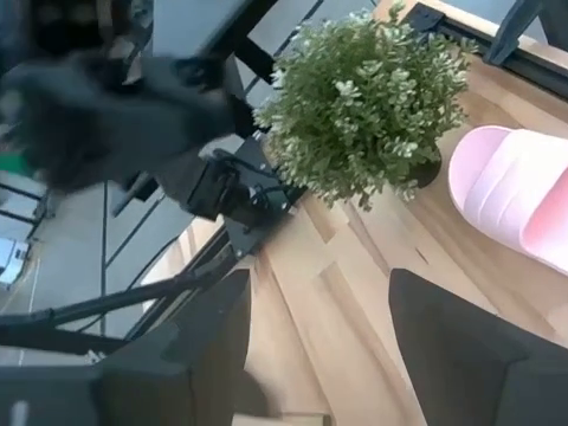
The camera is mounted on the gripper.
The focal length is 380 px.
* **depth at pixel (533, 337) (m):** 0.067
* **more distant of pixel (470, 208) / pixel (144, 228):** pixel (144, 228)
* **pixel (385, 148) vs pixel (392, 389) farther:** pixel (392, 389)
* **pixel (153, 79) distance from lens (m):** 0.205
